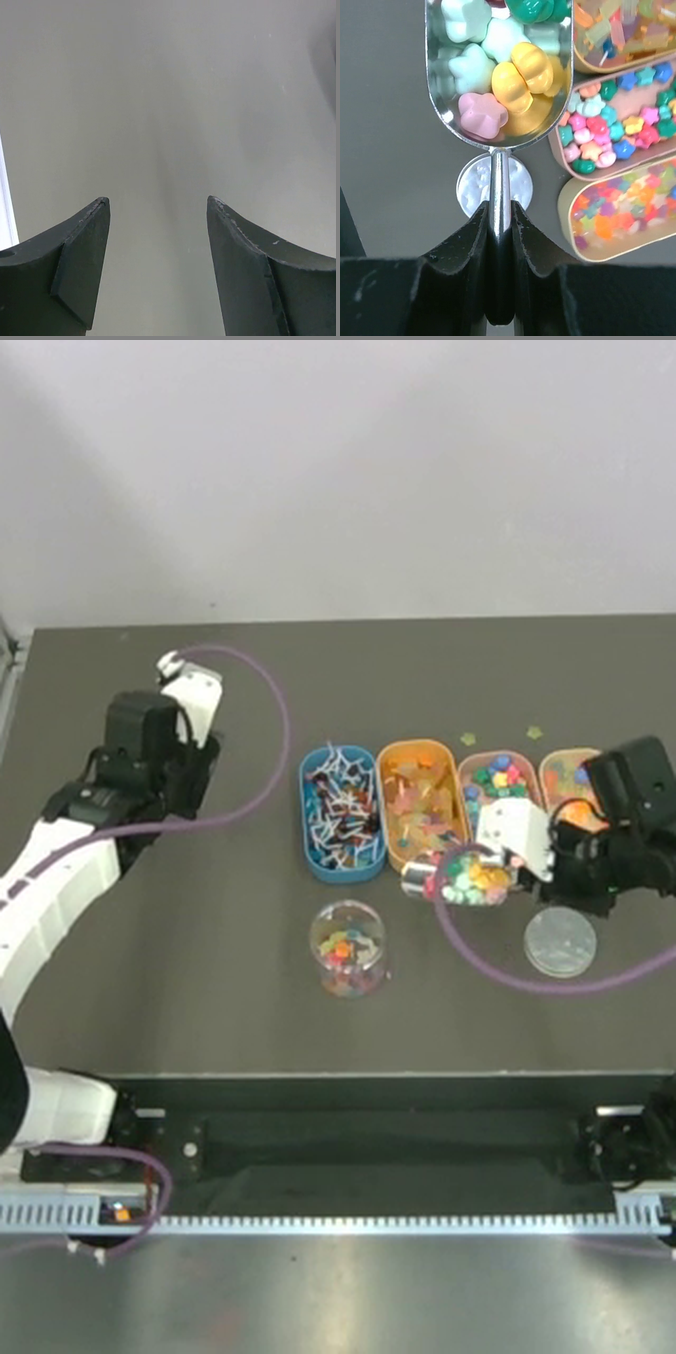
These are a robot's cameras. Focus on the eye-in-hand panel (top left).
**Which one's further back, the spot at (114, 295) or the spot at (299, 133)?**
spot at (114, 295)

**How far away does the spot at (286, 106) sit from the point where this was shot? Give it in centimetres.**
27.9

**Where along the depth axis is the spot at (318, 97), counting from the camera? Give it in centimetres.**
27.0

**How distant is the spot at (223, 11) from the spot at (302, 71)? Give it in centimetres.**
10.8

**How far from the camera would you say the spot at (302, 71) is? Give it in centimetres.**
27.4

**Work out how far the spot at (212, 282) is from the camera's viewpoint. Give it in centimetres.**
29.9

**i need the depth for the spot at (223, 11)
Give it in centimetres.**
29.9

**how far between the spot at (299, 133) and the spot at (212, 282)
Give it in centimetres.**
18.0

